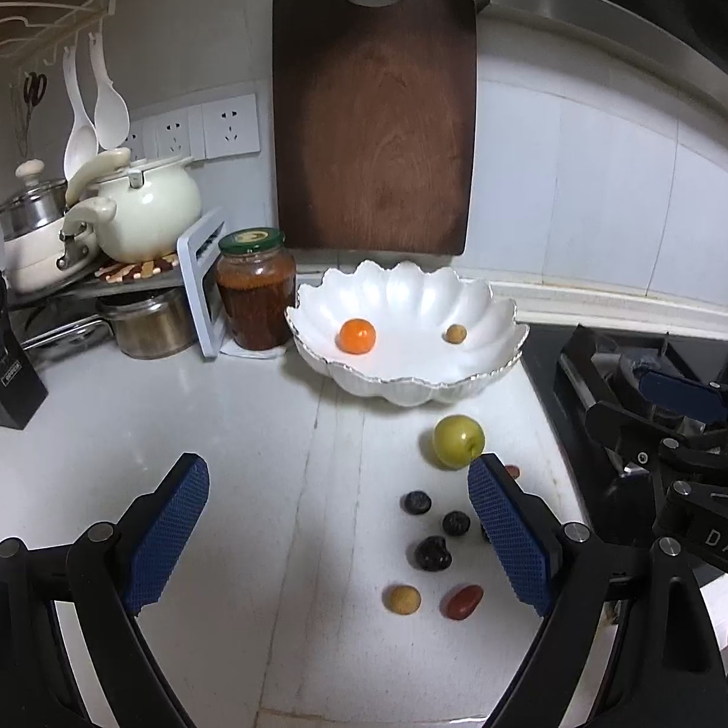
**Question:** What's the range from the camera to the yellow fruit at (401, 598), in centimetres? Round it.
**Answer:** Close to 21 centimetres.

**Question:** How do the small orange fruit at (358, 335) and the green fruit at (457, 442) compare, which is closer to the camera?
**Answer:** The green fruit is closer.

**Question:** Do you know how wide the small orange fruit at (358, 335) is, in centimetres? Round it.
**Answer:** It measures about 5 centimetres.

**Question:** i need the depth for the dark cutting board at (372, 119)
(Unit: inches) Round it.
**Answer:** Approximately 16 inches.

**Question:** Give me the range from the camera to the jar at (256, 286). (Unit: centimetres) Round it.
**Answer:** The jar at (256, 286) sits about 41 centimetres away.

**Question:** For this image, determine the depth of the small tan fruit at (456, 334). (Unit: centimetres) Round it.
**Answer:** It's roughly 45 centimetres from the lens.

